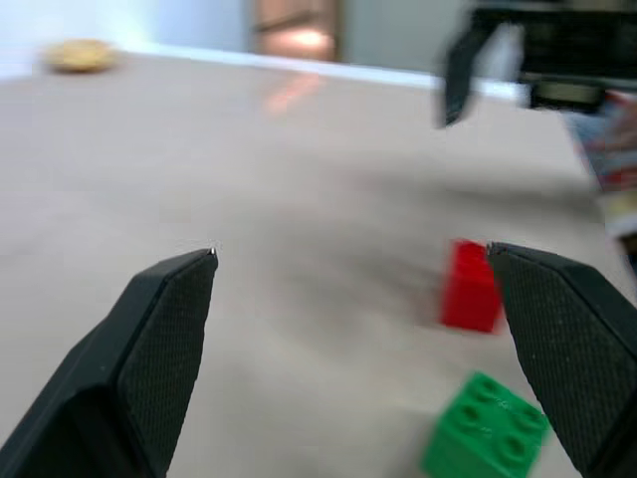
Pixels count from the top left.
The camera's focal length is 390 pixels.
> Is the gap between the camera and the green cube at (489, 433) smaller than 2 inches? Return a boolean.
False
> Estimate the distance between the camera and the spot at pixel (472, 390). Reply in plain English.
6 inches.
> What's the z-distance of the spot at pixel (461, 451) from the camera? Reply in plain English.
Looks like 5 inches.
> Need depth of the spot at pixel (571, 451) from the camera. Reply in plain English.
It's about 3 inches away.
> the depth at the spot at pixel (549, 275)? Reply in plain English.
About 3 inches from the camera.
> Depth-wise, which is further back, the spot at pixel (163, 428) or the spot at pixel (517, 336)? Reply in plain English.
The spot at pixel (517, 336) is farther.
